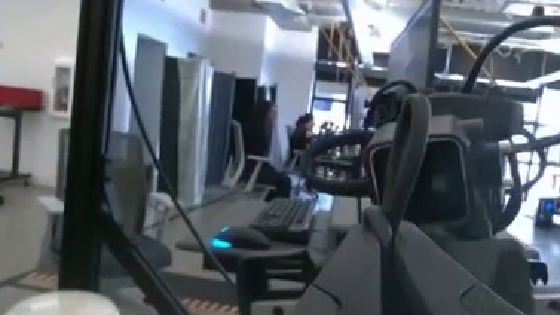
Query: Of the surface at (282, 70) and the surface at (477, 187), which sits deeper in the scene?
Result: surface at (282, 70)
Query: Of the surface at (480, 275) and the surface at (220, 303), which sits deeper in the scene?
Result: surface at (220, 303)
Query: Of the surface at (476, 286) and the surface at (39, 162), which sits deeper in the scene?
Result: surface at (39, 162)
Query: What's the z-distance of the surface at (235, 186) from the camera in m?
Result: 5.60
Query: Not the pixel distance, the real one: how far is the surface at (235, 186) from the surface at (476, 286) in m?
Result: 5.56
